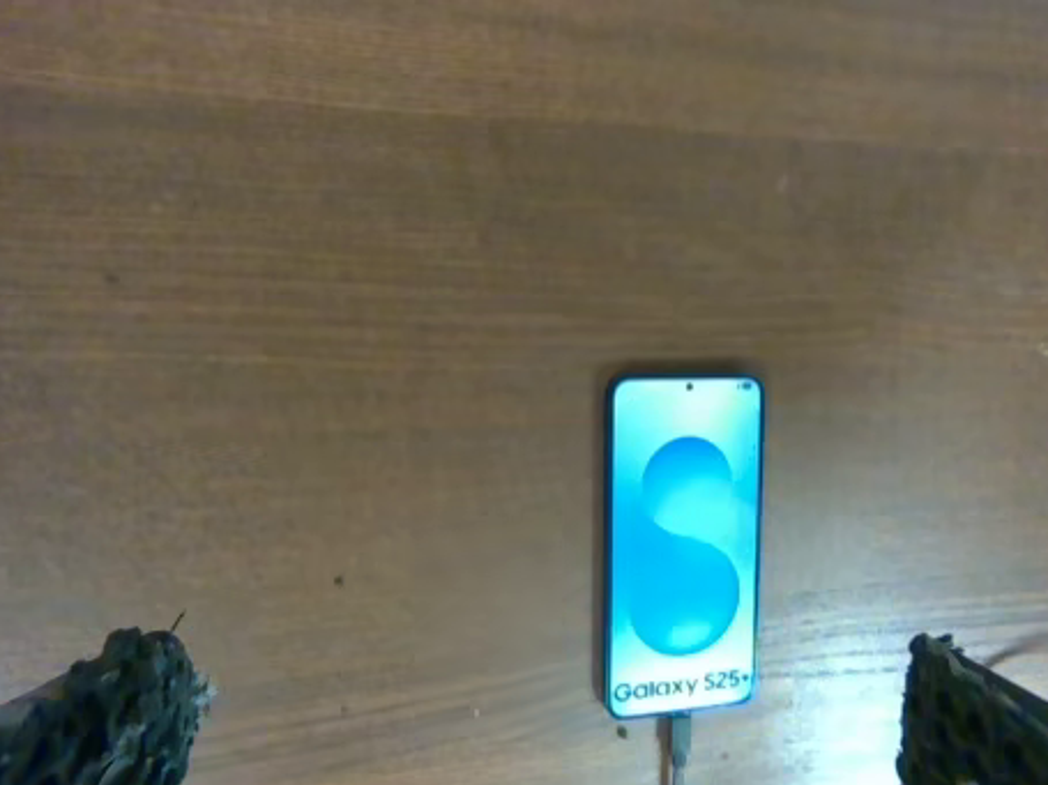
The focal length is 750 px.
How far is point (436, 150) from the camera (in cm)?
30.6
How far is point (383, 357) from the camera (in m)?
0.31
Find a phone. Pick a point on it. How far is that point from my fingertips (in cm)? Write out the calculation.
Where the fingertips would meet: pixel (555, 681), depth ~ 9.5 cm
Phone: pixel (682, 417), depth ~ 33.6 cm
Forward = object depth - fingertip depth = 33.6 - 9.5 = 24.1 cm
Right of the fingertips ~ 5.5 cm
Down from the fingertips ~ -3.3 cm
Total distance = sqrt(forward**2 + right**2 + down**2) = sqrt(24.1**2 + 5.5**2 + (-3.3)**2) = 24.9 cm
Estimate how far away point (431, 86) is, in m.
0.30
